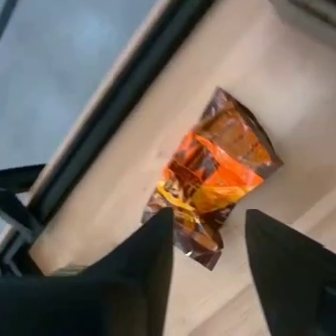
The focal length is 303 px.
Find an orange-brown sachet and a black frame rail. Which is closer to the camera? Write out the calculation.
Orange-brown sachet: at (215, 177), depth ≈ 18.5 cm
Black frame rail: at (108, 112), depth ≈ 24.3 cm
Compare the depths: 18.5 < 24.3
Closer: orange-brown sachet
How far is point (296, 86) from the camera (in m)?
0.196
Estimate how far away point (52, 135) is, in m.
1.431
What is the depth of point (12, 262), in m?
0.299
